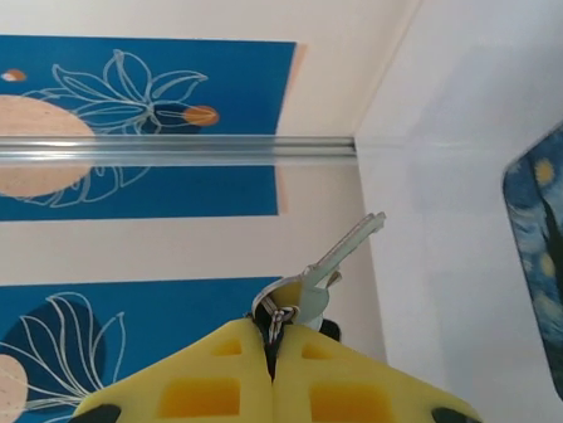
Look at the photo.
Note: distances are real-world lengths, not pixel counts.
The estimated distance from the spot at pixel (x=485, y=161) to the spot at pixel (x=143, y=409) is 437 mm.
The estimated distance from the spot at pixel (x=518, y=72) to the spot at pixel (x=331, y=317) is 516 mm.
The estimated distance from the spot at pixel (x=430, y=56) to the spot at pixel (x=314, y=63) is 201 mm.
Comparing the spot at pixel (x=314, y=63) and the spot at pixel (x=143, y=409), the more distant object is the spot at pixel (x=314, y=63).
The camera's distance to the spot at pixel (x=430, y=56) comes out to 548 mm.
The spot at pixel (x=331, y=317) sits 809 mm from the camera.
In camera coordinates, the spot at pixel (x=485, y=161) has a depth of 446 mm.
Of the spot at pixel (x=360, y=315) and the spot at pixel (x=518, y=72), the camera is farther from the spot at pixel (x=360, y=315).
